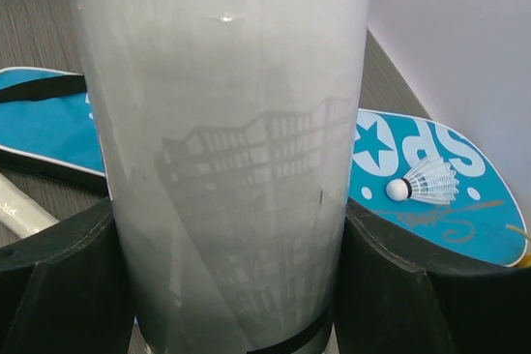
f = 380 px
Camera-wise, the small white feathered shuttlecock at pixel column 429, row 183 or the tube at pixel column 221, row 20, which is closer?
the tube
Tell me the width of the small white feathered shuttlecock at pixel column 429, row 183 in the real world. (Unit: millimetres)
53 millimetres
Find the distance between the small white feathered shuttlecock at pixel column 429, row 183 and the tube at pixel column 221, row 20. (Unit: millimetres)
465 millimetres
